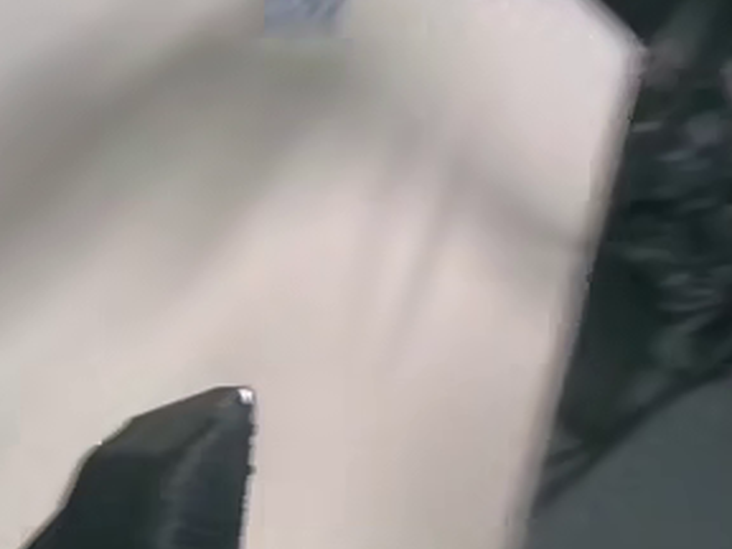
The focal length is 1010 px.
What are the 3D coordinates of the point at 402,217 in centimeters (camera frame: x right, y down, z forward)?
(1.3, -1.9, 34.4)

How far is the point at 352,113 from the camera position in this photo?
36.5 centimetres

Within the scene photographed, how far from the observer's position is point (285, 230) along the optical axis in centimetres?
30.2

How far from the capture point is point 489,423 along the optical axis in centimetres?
30.3

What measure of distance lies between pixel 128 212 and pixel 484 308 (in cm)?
12.8

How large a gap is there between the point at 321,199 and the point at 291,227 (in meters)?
0.02

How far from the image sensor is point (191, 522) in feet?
0.26

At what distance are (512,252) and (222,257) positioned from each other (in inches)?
5.22

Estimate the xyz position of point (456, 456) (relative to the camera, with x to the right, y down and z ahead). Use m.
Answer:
(0.026, 0.052, 0.284)

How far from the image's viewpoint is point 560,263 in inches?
15.34

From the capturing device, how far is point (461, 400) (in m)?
0.30

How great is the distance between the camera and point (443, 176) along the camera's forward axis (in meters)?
0.38

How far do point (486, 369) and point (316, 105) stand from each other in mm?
111

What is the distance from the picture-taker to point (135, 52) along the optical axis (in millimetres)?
312

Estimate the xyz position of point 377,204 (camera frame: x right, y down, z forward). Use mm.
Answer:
(4, -23, 340)

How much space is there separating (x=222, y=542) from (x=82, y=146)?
0.670 ft

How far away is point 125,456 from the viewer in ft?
0.27
